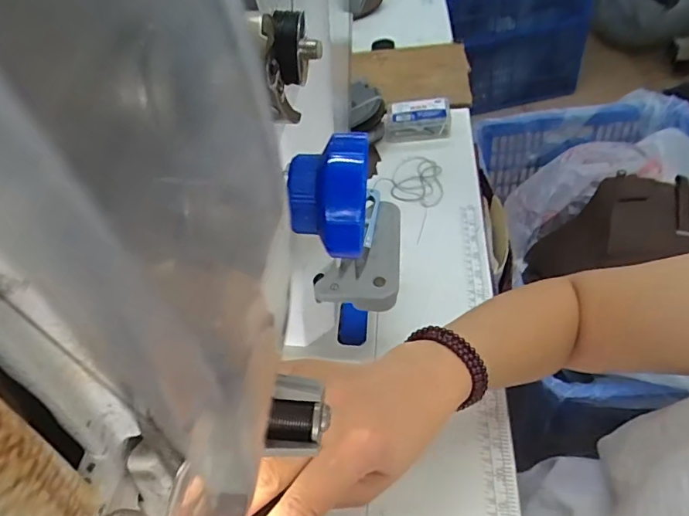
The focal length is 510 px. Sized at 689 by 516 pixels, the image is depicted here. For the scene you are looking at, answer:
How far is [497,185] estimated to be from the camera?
3.556ft

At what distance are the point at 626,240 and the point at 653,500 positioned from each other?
0.453 meters

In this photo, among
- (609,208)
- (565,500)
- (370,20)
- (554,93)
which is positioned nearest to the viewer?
(565,500)

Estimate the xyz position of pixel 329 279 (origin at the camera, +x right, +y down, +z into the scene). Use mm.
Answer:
(-12, 18, 424)

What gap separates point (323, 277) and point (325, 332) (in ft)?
0.272

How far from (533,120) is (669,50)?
4.683ft

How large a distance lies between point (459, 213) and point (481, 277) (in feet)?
0.328

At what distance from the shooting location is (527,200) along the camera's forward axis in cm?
77.3

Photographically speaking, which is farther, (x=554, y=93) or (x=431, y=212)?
(x=554, y=93)

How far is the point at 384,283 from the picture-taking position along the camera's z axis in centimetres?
41.7

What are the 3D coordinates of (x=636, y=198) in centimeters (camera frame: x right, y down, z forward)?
(38.2, -7.7, 65.8)

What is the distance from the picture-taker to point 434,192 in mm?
622

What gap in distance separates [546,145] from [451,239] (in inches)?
21.89

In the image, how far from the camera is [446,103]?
2.326 feet

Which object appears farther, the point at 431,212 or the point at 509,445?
the point at 431,212

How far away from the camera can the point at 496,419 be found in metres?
0.425

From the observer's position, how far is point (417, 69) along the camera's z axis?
2.636 feet

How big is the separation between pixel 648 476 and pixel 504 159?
2.648ft

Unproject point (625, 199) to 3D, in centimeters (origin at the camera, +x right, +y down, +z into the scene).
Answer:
(36.9, -7.6, 66.1)

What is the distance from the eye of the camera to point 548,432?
2.214 ft

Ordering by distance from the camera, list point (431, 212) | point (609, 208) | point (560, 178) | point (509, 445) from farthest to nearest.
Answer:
1. point (560, 178)
2. point (609, 208)
3. point (431, 212)
4. point (509, 445)

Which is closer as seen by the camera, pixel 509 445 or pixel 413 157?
pixel 509 445

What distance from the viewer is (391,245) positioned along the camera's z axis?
1.475 feet
